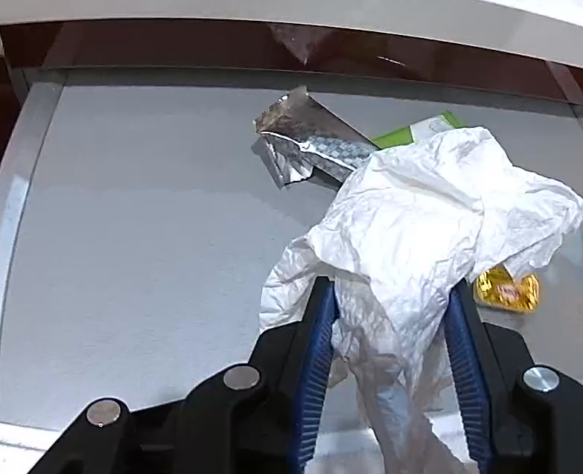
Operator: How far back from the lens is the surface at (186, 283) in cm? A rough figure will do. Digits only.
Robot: 28
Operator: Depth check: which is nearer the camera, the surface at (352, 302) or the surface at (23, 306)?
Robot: surface at (352, 302)
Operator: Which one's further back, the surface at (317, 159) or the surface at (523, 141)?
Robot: surface at (523, 141)
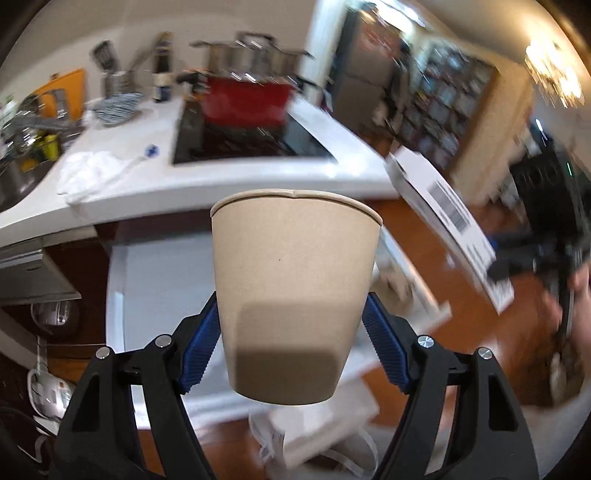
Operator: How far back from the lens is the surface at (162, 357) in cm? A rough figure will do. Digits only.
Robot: 6
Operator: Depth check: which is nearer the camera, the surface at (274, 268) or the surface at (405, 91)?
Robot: surface at (274, 268)
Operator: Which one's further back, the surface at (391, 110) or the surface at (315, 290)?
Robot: surface at (391, 110)
